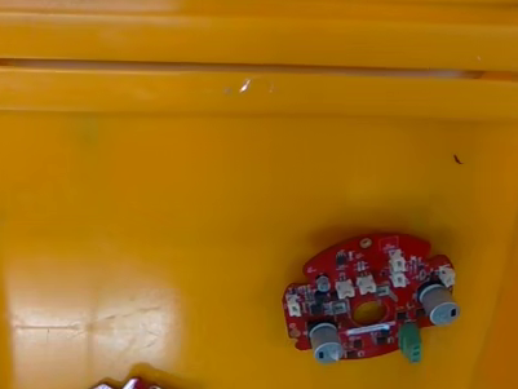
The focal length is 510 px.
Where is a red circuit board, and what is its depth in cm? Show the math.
Location: (345, 284)
Edge pixels: (284, 313), (453, 278)
Size in the image = √((453 - 284)² + (313 - 278)²) = 173 px
Real size ≈ 8.9 cm
Depth = focal length · real size / size in the image = 510 · 8.9 / 173 = 26.2 cm
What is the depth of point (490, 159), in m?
0.255
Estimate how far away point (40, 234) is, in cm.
25.9
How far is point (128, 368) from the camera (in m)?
0.296
